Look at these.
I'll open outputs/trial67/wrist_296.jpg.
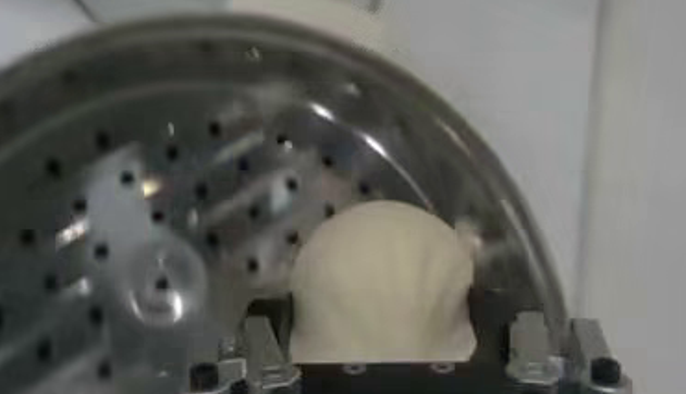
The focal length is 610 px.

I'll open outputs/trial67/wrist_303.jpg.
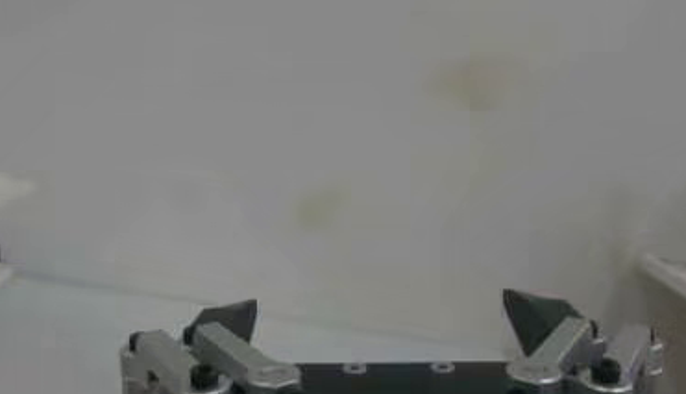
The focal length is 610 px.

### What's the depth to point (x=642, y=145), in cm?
71 cm

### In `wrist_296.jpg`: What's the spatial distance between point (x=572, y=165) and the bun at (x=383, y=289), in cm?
41 cm

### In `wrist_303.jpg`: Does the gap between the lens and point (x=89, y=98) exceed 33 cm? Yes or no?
yes

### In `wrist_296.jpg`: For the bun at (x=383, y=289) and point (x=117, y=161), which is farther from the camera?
point (x=117, y=161)

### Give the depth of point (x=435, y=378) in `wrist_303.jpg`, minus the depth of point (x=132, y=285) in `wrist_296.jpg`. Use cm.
-12 cm

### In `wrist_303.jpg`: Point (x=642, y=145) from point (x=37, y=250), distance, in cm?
72 cm

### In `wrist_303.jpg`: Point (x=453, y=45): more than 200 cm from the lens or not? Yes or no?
no

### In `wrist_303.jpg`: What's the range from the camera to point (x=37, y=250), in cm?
73 cm

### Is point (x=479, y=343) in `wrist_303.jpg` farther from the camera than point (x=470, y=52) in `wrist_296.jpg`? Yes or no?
yes

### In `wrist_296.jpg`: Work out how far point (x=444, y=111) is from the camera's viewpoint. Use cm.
28 cm

